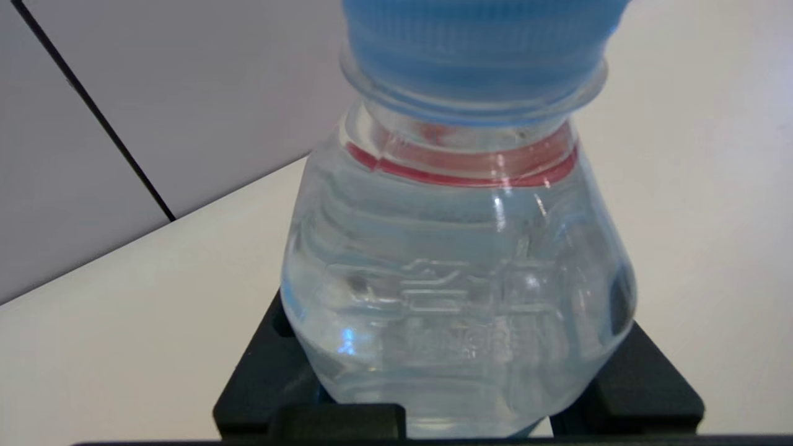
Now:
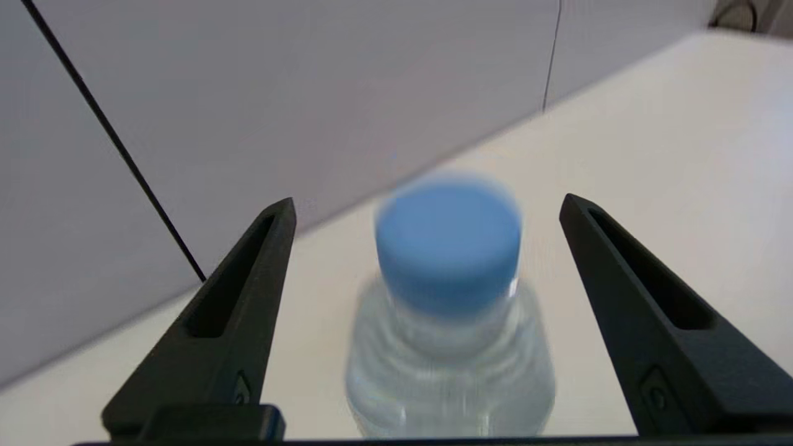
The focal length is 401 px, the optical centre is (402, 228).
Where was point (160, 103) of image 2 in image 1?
out of view
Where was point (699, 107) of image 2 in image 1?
[711, 42]
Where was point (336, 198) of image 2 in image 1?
[316, 131]
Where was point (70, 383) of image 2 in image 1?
[22, 326]
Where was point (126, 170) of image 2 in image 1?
[63, 81]
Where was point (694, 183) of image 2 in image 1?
[703, 119]
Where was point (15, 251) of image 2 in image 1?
out of view
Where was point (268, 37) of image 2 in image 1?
out of view
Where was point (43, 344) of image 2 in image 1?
out of view
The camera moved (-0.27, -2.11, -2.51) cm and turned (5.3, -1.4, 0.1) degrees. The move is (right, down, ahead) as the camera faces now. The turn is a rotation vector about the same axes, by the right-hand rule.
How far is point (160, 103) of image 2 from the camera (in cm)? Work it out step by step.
Same point in image 1: out of view, so can't triangulate
Estimated depth ≈ 23.2 cm
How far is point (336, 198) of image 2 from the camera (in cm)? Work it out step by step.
Same point in image 1: (316, 131)
Lens distortion: small
Corrected for the turn = (316, 131) rotated by (-5.3, 1.4, -0.1) degrees = (327, 170)
Disparity in y = 170 - 198 = -28 px
Pixels from centre = 170 - 228 = -58 px
Depth = (focal length · move down - pixels from centre · move ahead) / disparity = (401 · (-2.11) - (-58) · (-2.51)) / (-28) = (-846.11 - 145.58) / (-28) = -991.69 / (-28) = 35.4 cm
